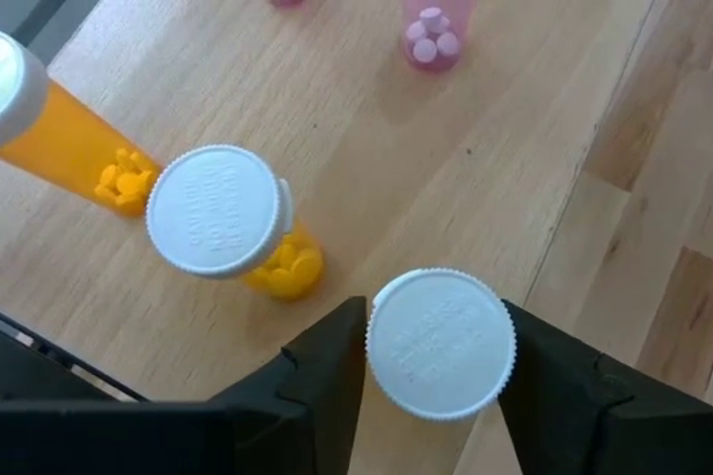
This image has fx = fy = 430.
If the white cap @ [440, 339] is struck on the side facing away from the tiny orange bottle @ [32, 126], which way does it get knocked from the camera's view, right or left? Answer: Left.
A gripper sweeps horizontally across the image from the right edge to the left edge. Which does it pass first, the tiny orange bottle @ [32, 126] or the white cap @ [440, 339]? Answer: The white cap.
